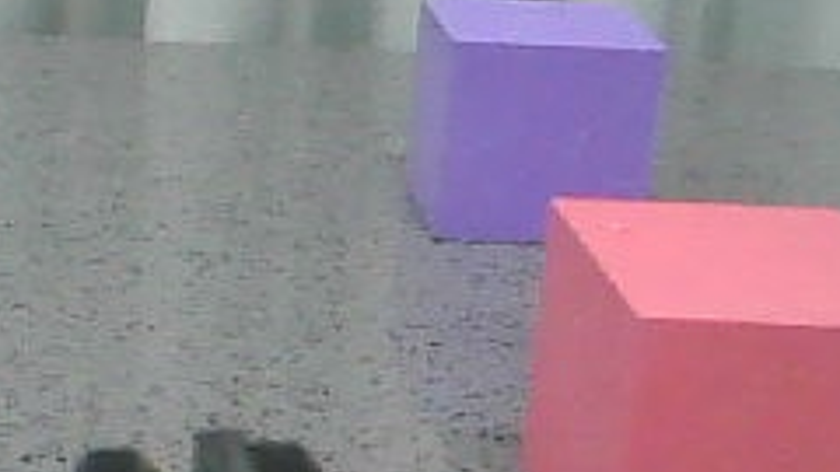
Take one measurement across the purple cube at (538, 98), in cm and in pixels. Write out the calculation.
True span ≈ 7.1 cm
Opposite edges: (530, 240), (545, 2)
Span in the image = √((545 − 530)² + (240 − 2)²) = 238 px
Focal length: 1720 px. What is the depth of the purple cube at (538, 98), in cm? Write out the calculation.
Distance = focal length × true span / span in the image = 1720 × 7.1 / 238 = 51.3 cm
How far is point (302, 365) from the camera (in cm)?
40.7
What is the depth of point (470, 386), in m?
0.402
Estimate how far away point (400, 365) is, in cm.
41.0
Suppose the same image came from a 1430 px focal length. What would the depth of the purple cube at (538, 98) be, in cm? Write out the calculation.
Distance = focal length × true span / span in the image = 1430 × 7.1 / 238 = 42.7 cm
